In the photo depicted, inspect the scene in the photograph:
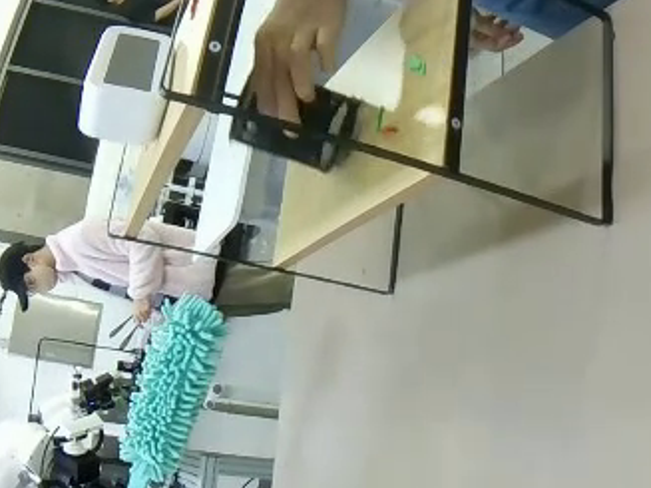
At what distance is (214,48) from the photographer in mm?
445

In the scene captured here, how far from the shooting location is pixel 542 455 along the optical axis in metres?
0.569

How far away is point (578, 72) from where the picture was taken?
60.7cm

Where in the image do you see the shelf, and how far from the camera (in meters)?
(433,122), 0.479 meters

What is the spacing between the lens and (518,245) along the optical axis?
0.661 m

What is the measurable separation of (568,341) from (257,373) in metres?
3.226

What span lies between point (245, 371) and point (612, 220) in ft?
10.785

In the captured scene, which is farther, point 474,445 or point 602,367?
point 474,445

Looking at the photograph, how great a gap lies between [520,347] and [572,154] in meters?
0.179

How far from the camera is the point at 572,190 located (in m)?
0.582

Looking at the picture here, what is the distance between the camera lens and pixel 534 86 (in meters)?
0.678

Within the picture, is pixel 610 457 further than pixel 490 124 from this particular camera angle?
No

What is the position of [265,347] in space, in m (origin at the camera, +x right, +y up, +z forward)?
(-0.313, -0.526, 3.705)

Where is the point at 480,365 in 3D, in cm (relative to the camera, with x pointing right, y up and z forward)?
(15.1, -11.8, 68.9)

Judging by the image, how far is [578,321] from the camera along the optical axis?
1.837ft

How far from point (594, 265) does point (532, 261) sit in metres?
0.090

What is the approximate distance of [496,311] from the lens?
68.2cm

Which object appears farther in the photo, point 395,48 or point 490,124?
point 490,124
